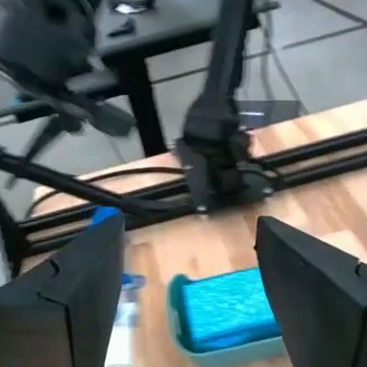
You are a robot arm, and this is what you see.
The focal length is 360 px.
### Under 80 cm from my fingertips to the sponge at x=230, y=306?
yes

